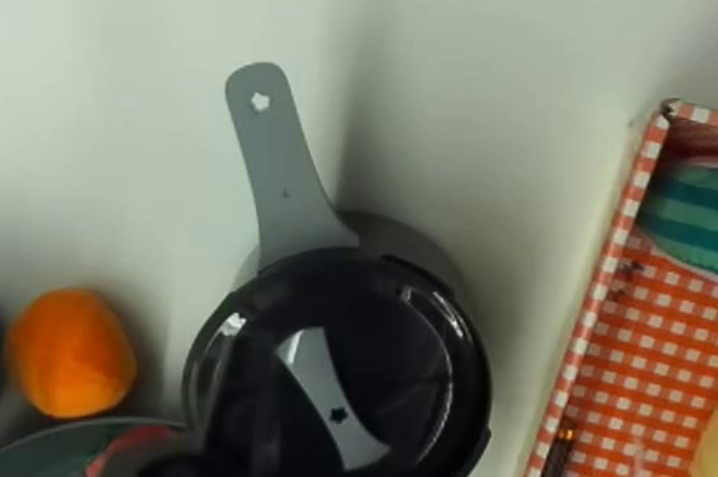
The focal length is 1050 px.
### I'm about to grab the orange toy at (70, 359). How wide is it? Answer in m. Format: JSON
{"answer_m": 0.049}

